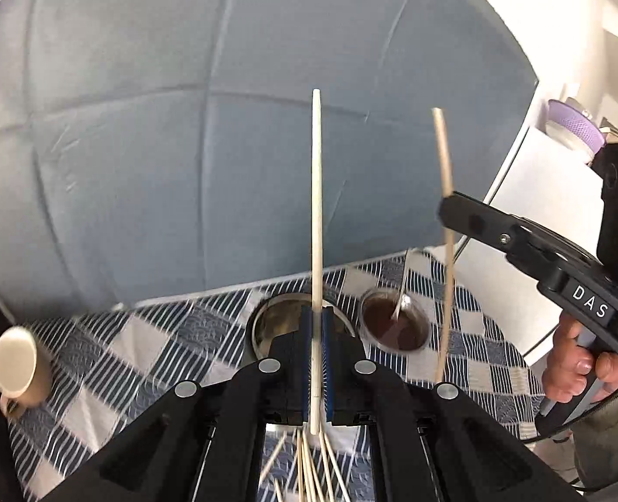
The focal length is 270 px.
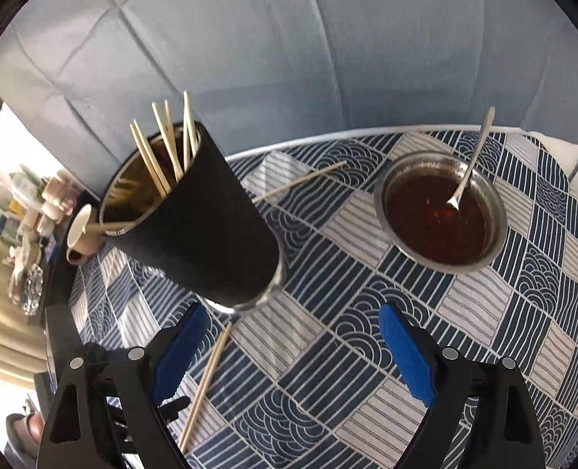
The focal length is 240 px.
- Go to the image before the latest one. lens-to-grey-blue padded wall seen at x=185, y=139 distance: 0.236 m
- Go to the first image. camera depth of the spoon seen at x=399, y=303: 0.478 m
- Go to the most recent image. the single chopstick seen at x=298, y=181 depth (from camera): 0.304 m
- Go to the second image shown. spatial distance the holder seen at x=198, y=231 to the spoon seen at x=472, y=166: 0.279 m
